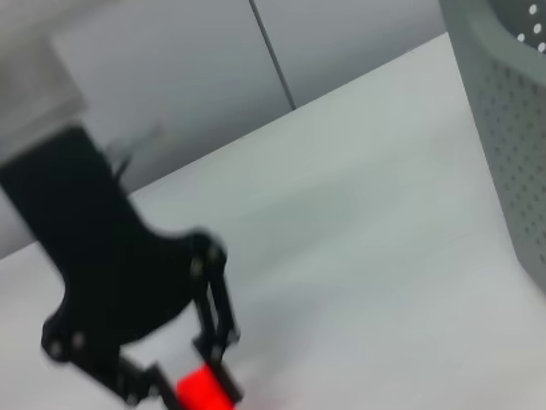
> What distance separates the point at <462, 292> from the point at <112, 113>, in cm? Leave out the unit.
34.5
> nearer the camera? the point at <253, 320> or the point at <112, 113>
point at <253, 320>
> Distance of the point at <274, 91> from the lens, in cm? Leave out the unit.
69.7
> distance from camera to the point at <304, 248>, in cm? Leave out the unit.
51.7
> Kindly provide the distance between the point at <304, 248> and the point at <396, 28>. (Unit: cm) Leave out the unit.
27.8
